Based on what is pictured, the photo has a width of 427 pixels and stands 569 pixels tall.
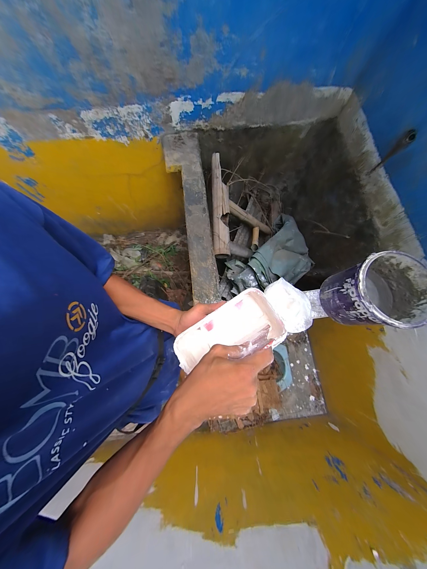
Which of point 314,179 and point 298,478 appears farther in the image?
point 314,179

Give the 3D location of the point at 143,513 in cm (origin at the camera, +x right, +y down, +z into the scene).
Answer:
(-26.5, 86.6, 68.7)

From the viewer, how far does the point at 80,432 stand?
0.786 ft

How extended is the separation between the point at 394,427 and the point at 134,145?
1.65 metres

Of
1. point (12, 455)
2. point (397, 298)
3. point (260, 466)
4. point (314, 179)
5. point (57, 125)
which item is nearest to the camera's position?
point (12, 455)

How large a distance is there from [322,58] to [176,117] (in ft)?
1.77

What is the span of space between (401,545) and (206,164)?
59.99 inches

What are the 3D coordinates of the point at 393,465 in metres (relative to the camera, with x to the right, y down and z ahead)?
(0.698, 0.703, 0.707)

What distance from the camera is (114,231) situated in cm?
141.9

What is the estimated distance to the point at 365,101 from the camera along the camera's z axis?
675mm

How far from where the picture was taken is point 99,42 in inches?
20.43

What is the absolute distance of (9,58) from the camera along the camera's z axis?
52.7 centimetres

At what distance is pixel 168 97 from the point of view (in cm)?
66.6

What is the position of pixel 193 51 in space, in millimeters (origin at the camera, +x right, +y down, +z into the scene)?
(-61, -712, 557)

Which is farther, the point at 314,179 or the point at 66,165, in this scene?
the point at 314,179

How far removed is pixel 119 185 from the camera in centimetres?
106.0

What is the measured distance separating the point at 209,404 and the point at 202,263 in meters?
0.49

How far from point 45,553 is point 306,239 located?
4.104 ft

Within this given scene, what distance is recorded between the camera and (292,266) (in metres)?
0.95

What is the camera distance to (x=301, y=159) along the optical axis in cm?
104.9

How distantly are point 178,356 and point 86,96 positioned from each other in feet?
3.00

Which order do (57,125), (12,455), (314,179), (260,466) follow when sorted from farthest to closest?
(314,179) > (260,466) > (57,125) > (12,455)

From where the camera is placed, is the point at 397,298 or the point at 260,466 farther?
the point at 260,466
